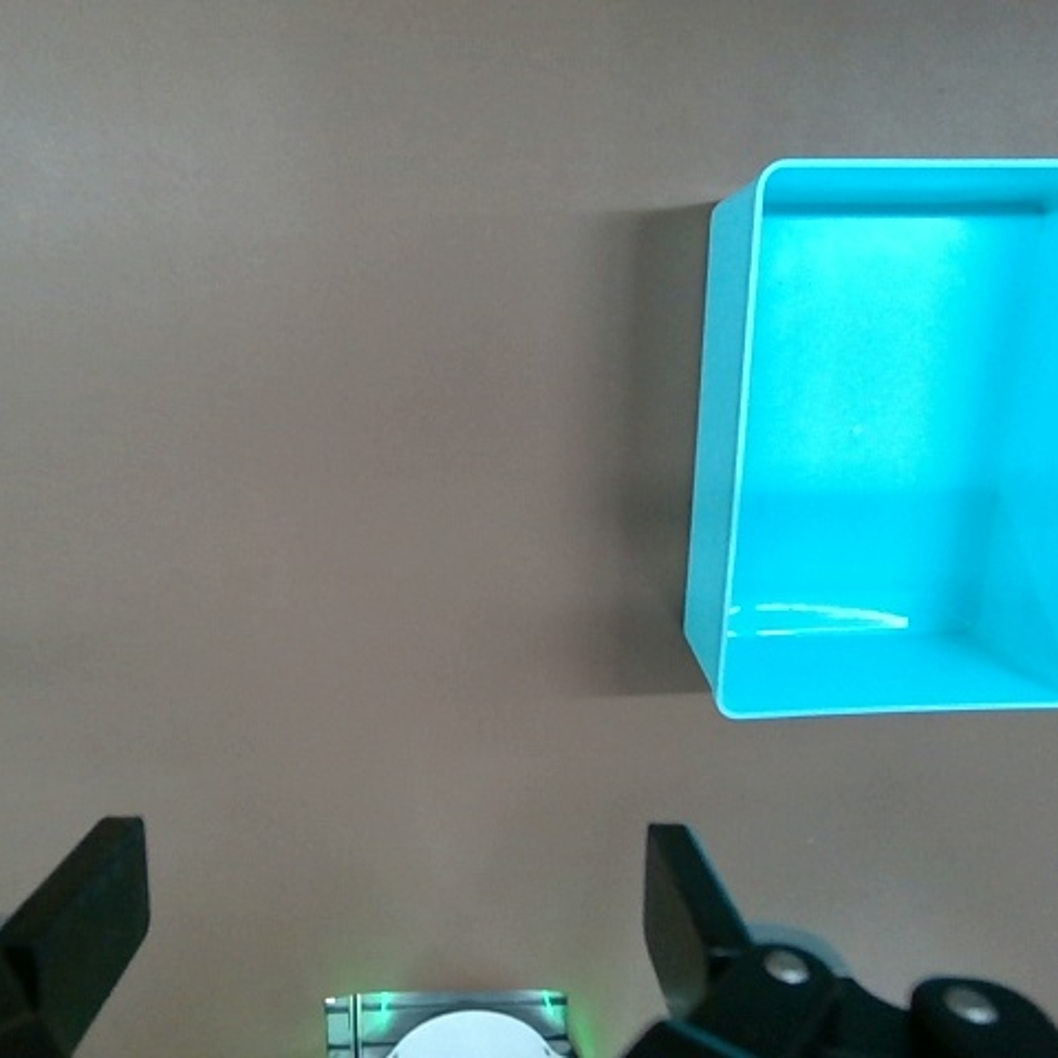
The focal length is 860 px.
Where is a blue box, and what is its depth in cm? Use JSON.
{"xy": [911, 435], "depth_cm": 56.1}
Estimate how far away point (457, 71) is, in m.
0.481
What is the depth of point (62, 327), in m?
0.512
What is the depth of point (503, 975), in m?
0.664
